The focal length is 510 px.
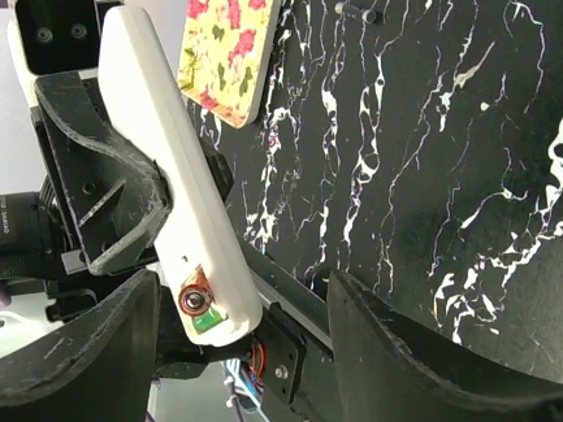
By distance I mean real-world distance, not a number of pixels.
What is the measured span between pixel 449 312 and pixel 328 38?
25.7cm

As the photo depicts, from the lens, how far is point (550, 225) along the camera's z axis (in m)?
0.30

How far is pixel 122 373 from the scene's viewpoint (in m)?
0.10

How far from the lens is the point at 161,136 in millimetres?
176

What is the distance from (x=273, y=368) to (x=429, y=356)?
46.5cm

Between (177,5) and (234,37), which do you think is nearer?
(234,37)

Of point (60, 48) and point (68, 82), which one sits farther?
point (60, 48)

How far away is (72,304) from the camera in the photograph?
0.34 metres

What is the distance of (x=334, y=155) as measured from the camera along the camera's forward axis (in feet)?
1.49

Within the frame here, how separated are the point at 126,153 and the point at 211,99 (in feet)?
1.55

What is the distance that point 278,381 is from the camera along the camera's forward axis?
52.0 cm

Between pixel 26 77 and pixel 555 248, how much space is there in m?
0.31

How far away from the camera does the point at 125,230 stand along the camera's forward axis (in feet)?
0.72

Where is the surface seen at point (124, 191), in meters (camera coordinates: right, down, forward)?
(-0.064, -0.008, 0.203)

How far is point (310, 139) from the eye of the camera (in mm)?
483

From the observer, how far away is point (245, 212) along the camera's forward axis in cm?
59.1

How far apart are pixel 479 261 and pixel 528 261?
0.03m

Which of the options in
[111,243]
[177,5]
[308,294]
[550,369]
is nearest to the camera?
[111,243]

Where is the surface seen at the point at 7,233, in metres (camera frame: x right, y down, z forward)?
(-0.160, 0.013, 0.287)

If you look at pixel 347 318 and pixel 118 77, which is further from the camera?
pixel 118 77

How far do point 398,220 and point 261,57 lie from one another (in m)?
0.24

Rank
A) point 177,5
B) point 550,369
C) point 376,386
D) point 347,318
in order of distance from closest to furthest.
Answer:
1. point 376,386
2. point 347,318
3. point 550,369
4. point 177,5

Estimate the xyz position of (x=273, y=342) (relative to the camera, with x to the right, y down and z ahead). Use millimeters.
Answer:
(-9, 135, 524)
